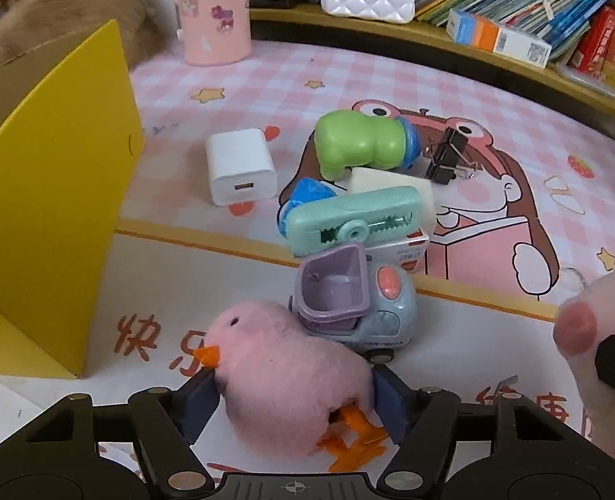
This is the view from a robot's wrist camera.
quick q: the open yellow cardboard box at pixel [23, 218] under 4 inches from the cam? no
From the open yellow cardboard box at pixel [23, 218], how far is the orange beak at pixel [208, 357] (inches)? 4.0 inches
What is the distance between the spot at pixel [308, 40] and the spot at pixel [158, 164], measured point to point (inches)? 13.5 inches
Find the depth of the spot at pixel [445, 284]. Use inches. 8.3 inches
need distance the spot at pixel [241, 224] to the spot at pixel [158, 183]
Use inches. 3.2 inches
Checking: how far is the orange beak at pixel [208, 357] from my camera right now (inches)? 5.2 inches
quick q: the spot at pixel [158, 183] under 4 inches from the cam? no
